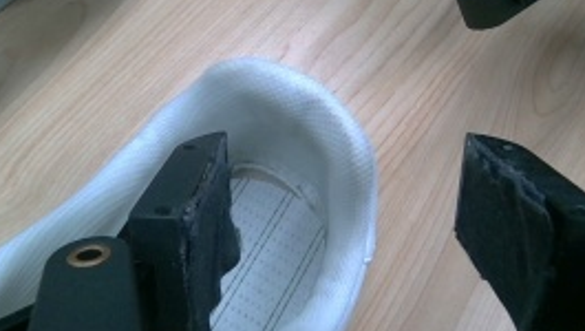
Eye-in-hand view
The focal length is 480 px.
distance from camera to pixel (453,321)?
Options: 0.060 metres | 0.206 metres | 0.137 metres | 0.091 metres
0.206 metres

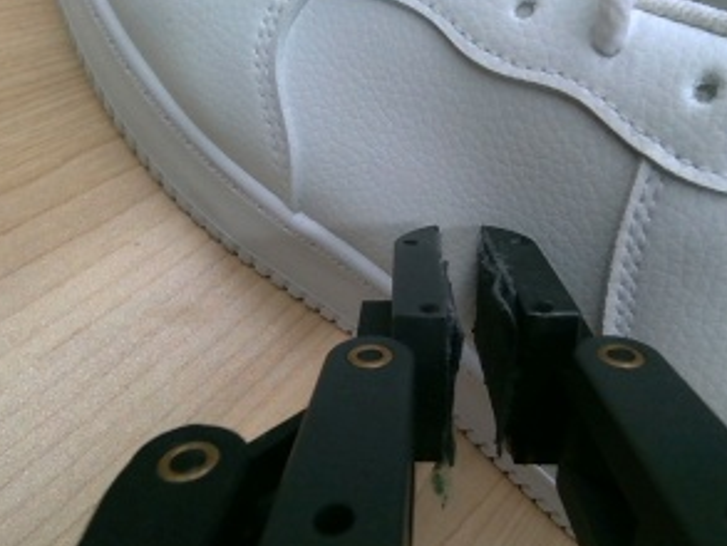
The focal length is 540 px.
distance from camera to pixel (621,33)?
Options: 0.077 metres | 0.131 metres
0.077 metres

